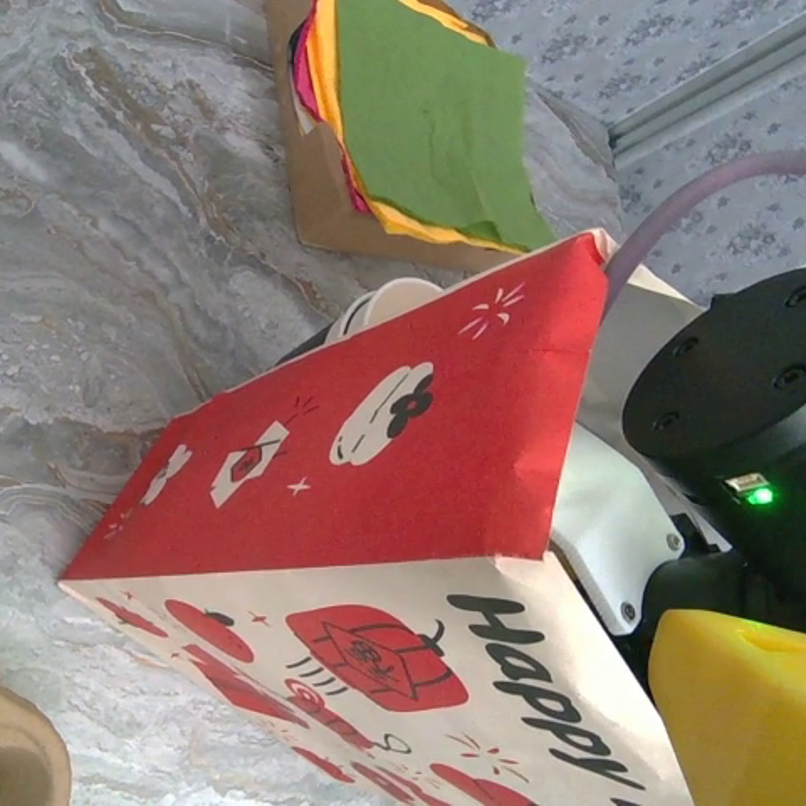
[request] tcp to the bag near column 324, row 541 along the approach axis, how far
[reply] The bag near column 324, row 541 is 65mm ahead.
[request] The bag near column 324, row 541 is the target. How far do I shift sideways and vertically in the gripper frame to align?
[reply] Shift 2mm to the right and 30mm down.
